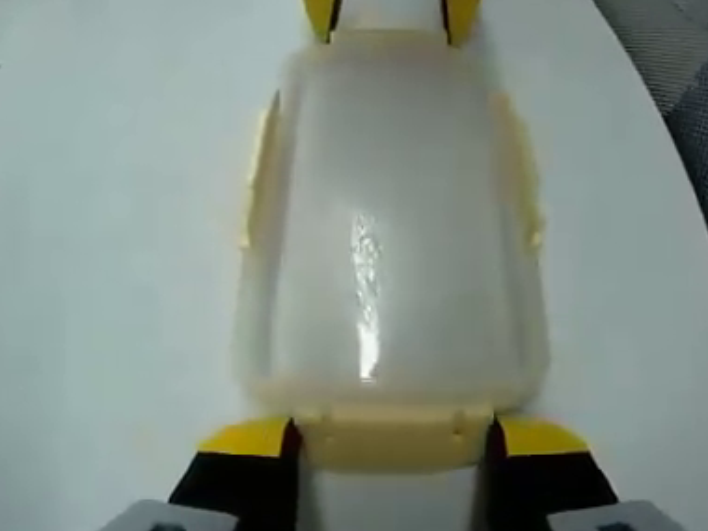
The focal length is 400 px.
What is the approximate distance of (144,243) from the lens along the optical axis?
163 millimetres

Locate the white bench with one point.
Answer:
[69,250]

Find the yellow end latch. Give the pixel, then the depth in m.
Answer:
[392,436], 0.114 m

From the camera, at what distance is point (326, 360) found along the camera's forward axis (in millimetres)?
135

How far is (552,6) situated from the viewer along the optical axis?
209 millimetres

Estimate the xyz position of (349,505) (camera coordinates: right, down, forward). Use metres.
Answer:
(-0.004, 0.083, 0.119)

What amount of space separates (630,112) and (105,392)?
0.298 meters

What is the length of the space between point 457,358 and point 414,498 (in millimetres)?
52

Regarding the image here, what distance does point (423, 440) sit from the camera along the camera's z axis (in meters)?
0.113

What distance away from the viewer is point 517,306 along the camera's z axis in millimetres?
138

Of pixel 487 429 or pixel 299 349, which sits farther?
pixel 299 349

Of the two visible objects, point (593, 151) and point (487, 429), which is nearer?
point (487, 429)

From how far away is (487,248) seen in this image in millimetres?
147

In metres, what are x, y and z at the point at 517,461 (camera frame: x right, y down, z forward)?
(0.038, 0.049, 0.082)

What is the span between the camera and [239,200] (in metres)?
0.166

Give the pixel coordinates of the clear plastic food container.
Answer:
[392,231]

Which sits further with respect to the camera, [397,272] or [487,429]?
[397,272]

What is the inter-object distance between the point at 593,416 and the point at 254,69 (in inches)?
9.17

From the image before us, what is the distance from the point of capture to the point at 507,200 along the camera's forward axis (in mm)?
154

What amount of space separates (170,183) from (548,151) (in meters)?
0.180
